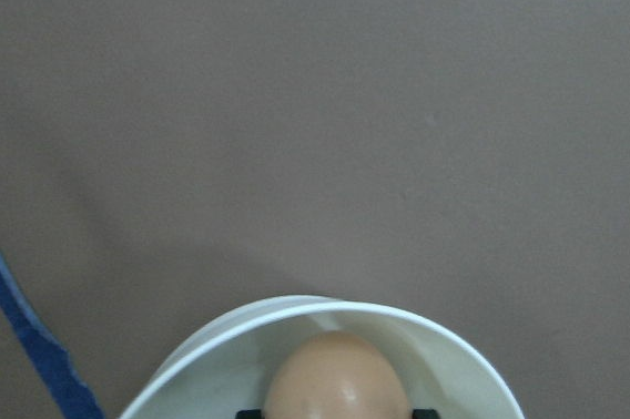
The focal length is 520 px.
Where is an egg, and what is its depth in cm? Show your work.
Location: (336, 379)
Endpoints: (273, 377), (397, 377)
Apparent size = 397 - 273 = 124 px
Actual size ≈ 3.7 cm
Depth = focal length × actual size / apparent size = 520 × 3.7 / 124 = 15.5 cm
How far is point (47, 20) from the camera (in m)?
0.146
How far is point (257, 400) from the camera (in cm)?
16.3
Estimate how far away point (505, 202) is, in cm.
18.5
